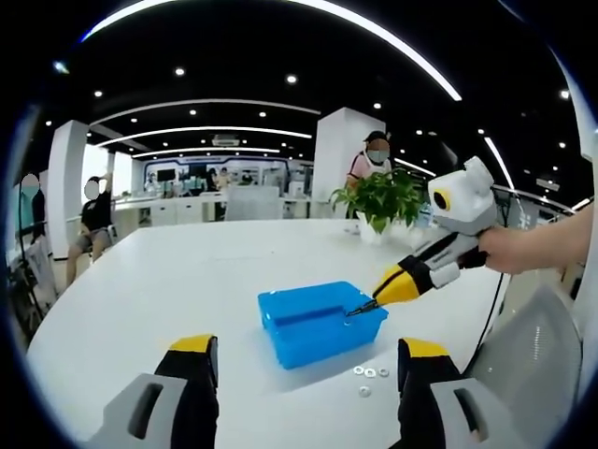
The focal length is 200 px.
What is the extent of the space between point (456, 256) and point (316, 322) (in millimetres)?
241

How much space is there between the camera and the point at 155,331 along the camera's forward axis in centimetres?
22.3

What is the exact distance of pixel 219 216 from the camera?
3.151 metres

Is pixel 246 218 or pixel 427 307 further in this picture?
pixel 246 218

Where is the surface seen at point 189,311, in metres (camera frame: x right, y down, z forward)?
(-0.222, 0.123, 0.297)

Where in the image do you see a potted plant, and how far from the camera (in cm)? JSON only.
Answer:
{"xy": [378, 202], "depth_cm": 72.9}

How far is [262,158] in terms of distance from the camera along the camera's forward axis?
451.5 cm

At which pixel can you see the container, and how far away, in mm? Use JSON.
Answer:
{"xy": [317, 323], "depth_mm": 314}

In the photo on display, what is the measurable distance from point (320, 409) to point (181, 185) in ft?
17.755

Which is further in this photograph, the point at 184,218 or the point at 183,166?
the point at 183,166

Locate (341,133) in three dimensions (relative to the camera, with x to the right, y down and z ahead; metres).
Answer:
(0.516, -1.839, 2.887)

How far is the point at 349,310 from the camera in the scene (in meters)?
0.345

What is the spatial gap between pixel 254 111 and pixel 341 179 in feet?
8.242

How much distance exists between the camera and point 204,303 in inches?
12.92

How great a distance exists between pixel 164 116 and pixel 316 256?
4.661 metres

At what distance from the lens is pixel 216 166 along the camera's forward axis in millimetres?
4312

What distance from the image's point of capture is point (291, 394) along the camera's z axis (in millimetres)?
180

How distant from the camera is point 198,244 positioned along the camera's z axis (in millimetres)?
649

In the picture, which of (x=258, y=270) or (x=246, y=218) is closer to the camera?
(x=258, y=270)
